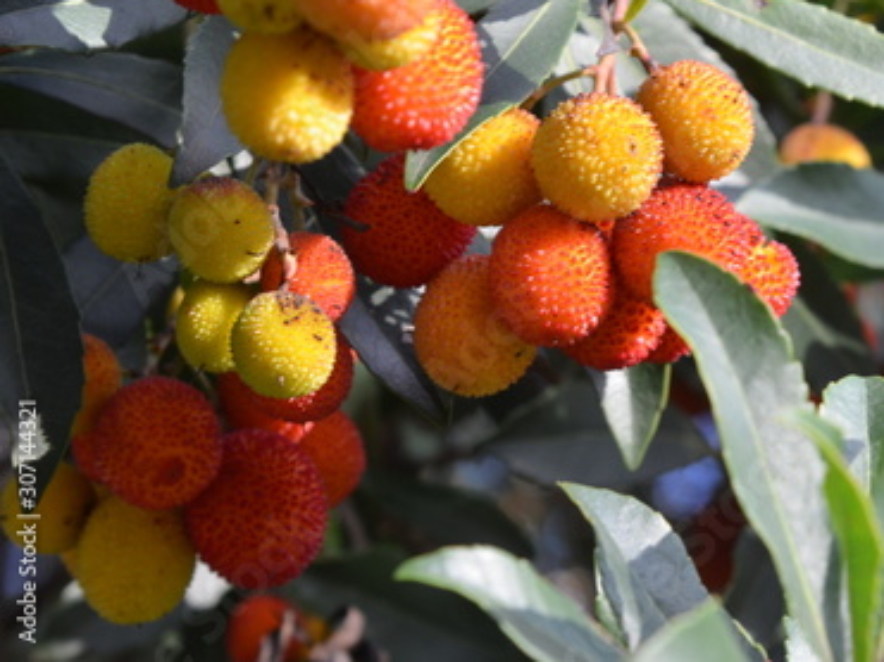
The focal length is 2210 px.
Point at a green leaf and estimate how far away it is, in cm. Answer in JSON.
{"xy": [882, 220], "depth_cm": 44.0}
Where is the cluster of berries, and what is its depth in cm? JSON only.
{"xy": [565, 227], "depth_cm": 31.4}
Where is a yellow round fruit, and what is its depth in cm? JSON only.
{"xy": [287, 96], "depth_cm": 27.2}
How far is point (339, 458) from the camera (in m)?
0.361
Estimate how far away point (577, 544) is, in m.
0.513
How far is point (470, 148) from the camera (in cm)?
31.1
